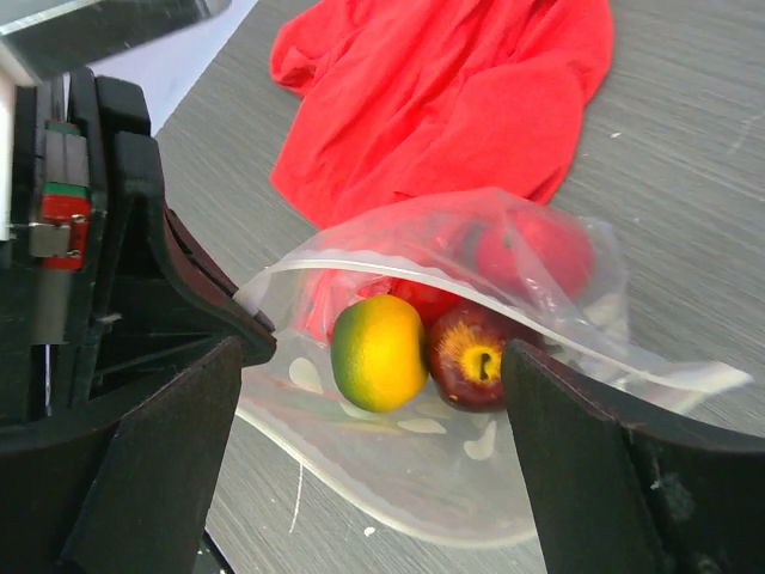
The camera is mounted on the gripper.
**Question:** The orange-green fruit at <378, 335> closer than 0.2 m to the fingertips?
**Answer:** yep

